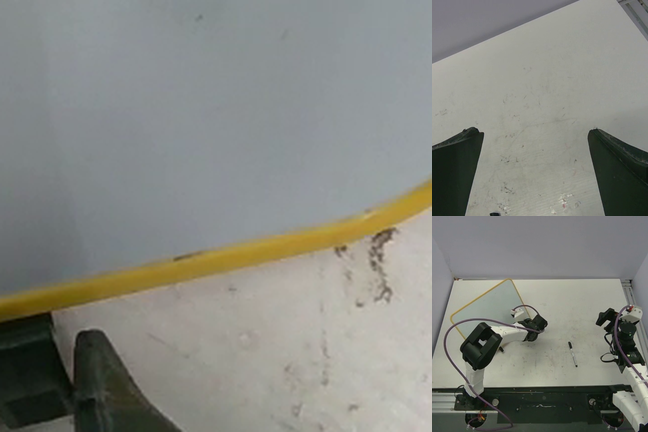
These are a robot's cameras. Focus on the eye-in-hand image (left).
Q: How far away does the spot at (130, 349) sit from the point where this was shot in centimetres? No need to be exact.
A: Roughly 16 cm from the viewpoint.
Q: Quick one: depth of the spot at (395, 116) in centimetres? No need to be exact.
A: Its depth is about 17 cm.
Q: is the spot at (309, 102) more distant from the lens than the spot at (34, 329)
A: Yes.
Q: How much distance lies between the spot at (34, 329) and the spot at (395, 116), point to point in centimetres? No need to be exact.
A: ~8 cm
